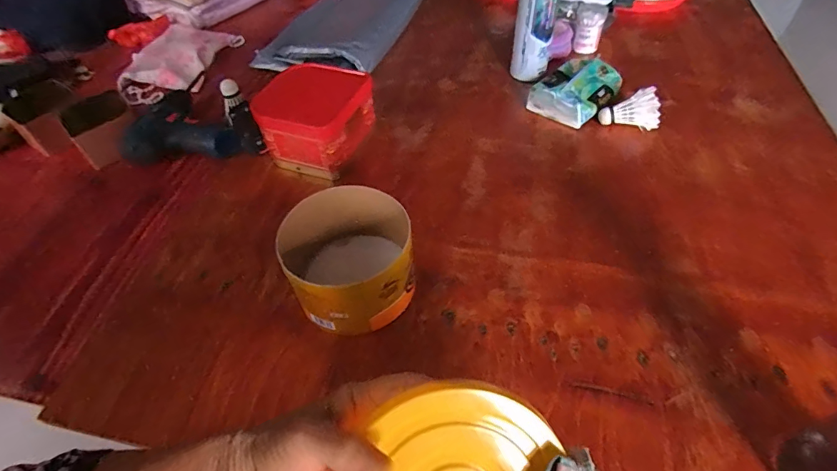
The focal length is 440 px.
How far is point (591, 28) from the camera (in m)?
0.808
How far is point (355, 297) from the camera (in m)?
0.432
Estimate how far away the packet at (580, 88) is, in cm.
72.6
